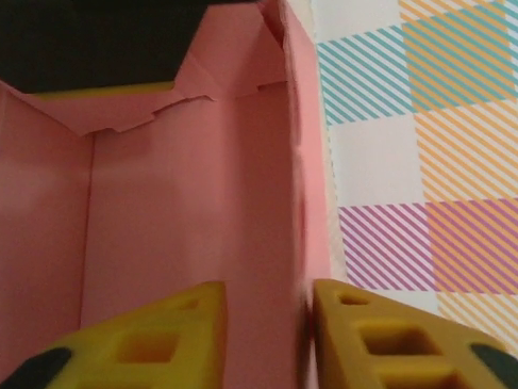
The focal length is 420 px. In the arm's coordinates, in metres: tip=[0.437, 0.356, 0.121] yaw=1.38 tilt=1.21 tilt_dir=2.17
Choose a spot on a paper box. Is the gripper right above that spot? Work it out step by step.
Paper box: pixel (62, 225)
Spot straight below the gripper: (11, 291)
Gap right in the image ≈ 0.016 m
Gap up in the image ≈ 0.022 m
Image right, in the arm's axes = (cos(yaw), sin(yaw)) = (cos(1.38), sin(1.38)) = (0.190, 0.982)
Image up, in the arm's axes = (-sin(yaw), cos(yaw)) = (-0.982, 0.190)
Move = gap right × image right + gap up × image up = 0.016 × (0.190, 0.982) + 0.022 × (-0.982, 0.190) = (-0.019, 0.020) m
Goal = tip + move = (0.437, 0.356) + (-0.019, 0.020) = (0.418, 0.376) m
Length of the move = √((-0.019)² + 0.020²) = 0.028 m
Lined up (within 0.02 m)? 0.028 ≥ 0.02, so no
